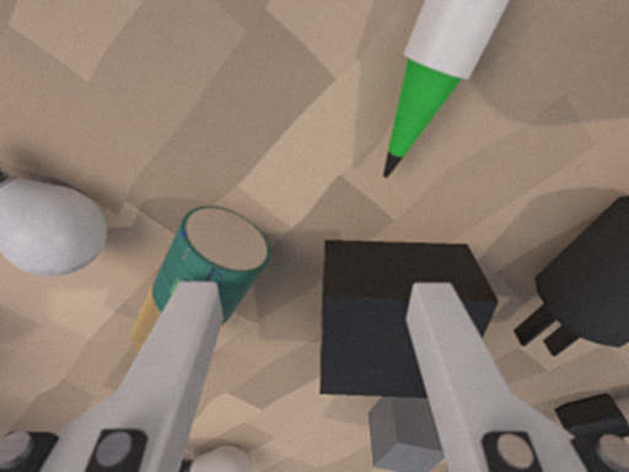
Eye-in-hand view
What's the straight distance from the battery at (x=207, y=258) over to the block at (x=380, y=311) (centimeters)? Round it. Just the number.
5

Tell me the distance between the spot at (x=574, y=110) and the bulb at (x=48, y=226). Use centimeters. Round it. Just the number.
13

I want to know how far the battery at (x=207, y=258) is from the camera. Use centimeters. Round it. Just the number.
9

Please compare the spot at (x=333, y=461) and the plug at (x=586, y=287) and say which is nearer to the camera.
plug at (x=586, y=287)

